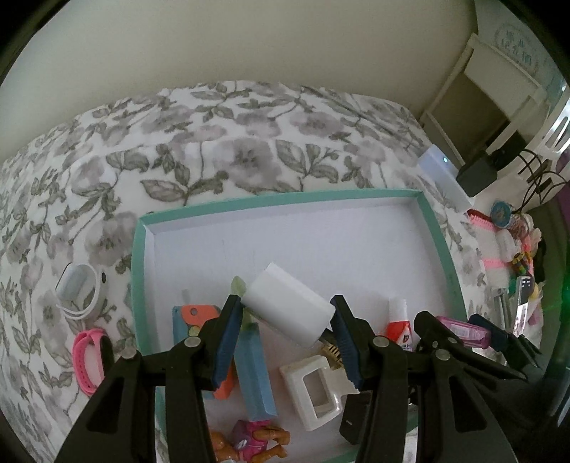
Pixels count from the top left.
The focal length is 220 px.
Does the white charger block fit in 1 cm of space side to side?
no
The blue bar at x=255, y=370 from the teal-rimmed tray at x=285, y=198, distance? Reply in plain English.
Somewhere around 13.4 cm.
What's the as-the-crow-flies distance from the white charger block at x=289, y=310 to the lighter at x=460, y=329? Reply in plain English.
They're about 15.6 cm apart.
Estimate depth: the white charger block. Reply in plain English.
It's roughly 9.9 cm from the lens.
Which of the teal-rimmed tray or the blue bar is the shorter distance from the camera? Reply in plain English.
The blue bar is closer.
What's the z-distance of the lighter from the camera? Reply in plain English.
Looks like 13.0 cm.
